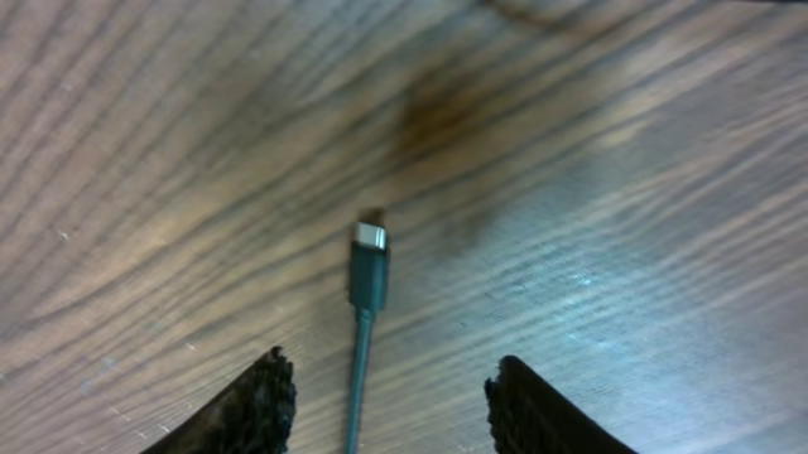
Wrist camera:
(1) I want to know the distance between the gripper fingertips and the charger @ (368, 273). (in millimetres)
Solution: approx. 38 mm
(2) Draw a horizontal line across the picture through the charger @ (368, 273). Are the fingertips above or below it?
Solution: below
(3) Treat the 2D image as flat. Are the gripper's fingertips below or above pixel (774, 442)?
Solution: above
